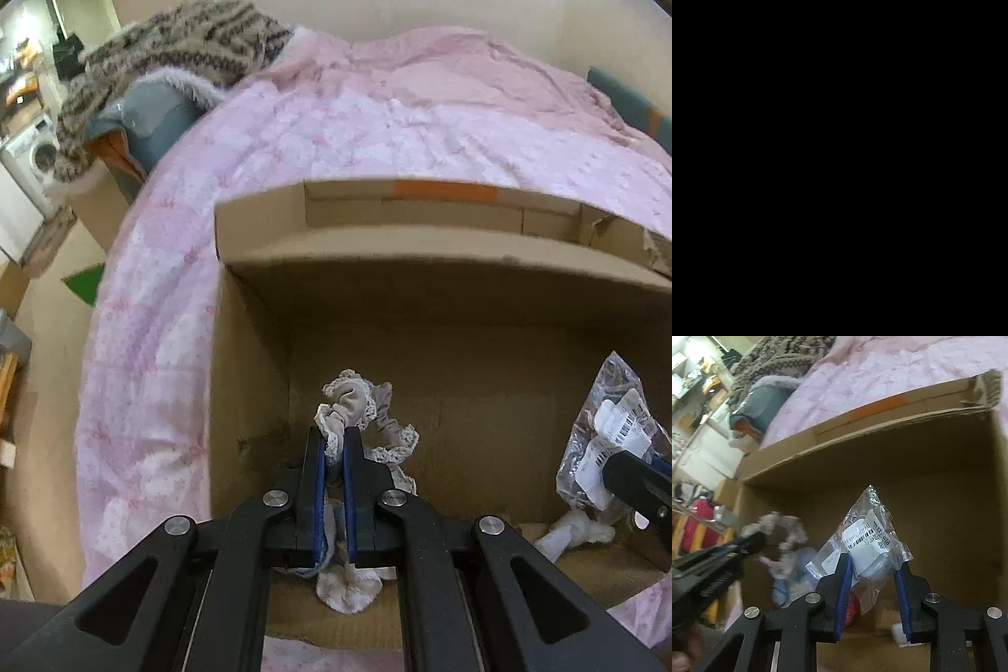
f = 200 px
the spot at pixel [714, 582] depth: 4.3 inches
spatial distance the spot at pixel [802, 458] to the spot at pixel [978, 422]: 5.5 inches
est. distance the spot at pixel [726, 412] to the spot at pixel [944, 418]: 120.7 inches
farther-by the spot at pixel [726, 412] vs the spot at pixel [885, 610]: 84.7 inches
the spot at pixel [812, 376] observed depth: 24.0 inches
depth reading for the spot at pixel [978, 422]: 3.6 inches
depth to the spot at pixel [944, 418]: 3.8 inches
